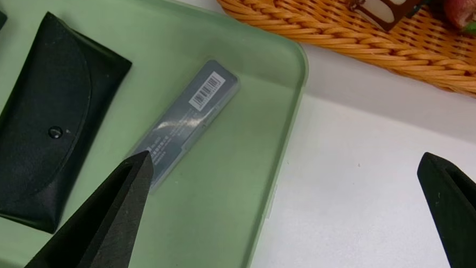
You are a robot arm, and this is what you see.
1. Sorting detections by x descending, would the long black pouch come after or before an object sitting exactly at the image centre?
After.
2. After exchanging the two side halves of this picture, would the right half contain the long black pouch?
Yes.
